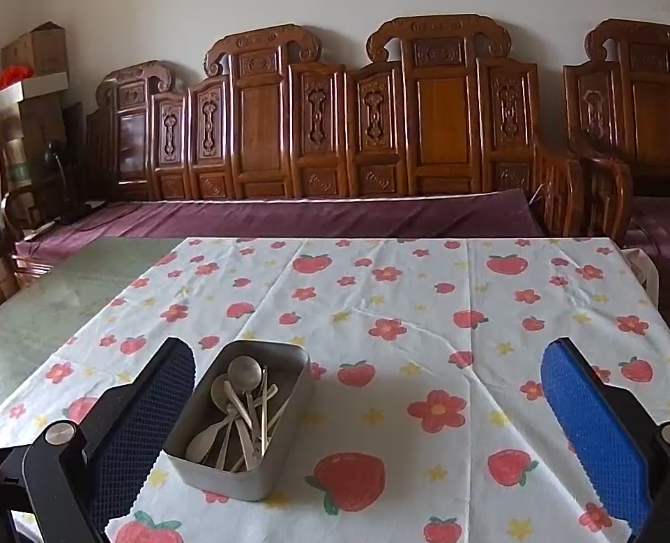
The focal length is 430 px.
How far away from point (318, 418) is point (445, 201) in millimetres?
1049

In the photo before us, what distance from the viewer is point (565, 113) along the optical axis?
130.4 centimetres

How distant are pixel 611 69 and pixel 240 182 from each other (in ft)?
4.947

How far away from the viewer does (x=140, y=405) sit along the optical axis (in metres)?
0.091

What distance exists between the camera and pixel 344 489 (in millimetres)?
407

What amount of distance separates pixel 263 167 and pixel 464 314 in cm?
121.8

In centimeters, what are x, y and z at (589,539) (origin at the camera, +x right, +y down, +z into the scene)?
(22.8, 26.1, 29.2)

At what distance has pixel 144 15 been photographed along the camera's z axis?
161.1 cm

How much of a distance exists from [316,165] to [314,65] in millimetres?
389

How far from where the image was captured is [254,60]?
1.548 m

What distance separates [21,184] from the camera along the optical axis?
1678 millimetres

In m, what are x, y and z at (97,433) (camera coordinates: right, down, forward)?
(-0.050, 0.035, 0.077)

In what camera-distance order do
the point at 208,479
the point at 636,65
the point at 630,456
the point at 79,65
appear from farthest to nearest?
the point at 79,65 → the point at 636,65 → the point at 208,479 → the point at 630,456

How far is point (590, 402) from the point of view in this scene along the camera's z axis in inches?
3.33

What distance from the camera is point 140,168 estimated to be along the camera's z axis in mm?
1856

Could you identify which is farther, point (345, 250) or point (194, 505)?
point (345, 250)

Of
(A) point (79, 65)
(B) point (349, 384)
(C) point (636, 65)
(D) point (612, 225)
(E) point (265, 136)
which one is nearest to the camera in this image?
(B) point (349, 384)

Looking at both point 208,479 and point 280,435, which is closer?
point 208,479

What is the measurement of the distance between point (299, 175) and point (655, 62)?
1.445m

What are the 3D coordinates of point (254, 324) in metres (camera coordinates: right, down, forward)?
(-0.134, 0.089, 0.700)

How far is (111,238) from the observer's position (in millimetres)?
1156

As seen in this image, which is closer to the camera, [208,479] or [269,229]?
[208,479]

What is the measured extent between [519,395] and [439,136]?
1146 mm
